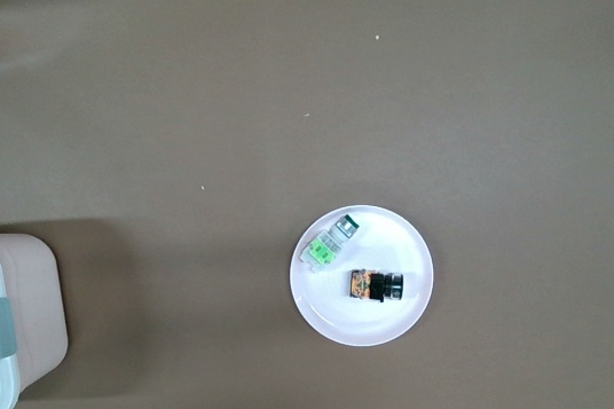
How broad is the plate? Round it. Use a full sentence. The plate measures 0.19 metres across.
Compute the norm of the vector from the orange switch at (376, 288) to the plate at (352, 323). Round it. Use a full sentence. The plate lies at a distance from the orange switch of about 0.07 metres.
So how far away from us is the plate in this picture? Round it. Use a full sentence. The depth of the plate is 0.60 metres.
